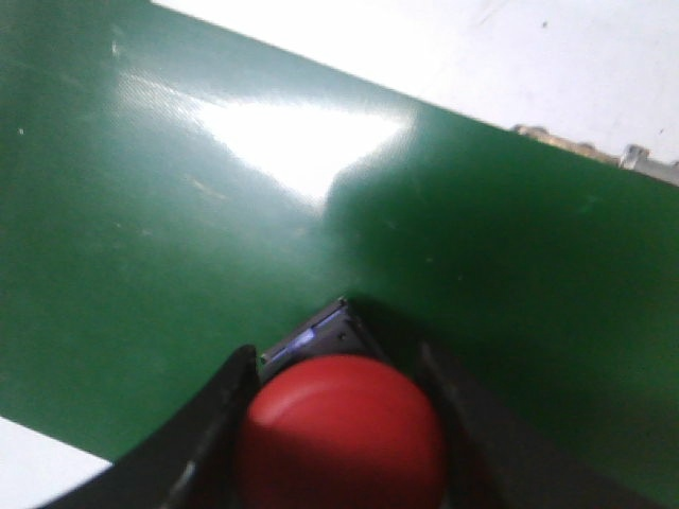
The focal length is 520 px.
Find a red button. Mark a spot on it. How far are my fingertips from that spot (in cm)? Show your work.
Where the fingertips would meet: at (349, 385), depth ≈ 11.7 cm
Red button: at (341, 432), depth ≈ 8.5 cm
Ahead = object depth - fingertip depth = 8.5 - 11.7 = -3.2 cm
Right of the fingertips ≈ -0.2 cm
Down from the fingertips ≈ -0.1 cm
Total distance = √(ahead² + right² + down²) = √((-3.2)² + (-0.2)² + (-0.1)²) = 3.2 cm
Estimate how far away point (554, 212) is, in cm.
16.3
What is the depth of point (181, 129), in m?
0.17
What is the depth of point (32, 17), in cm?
17.2
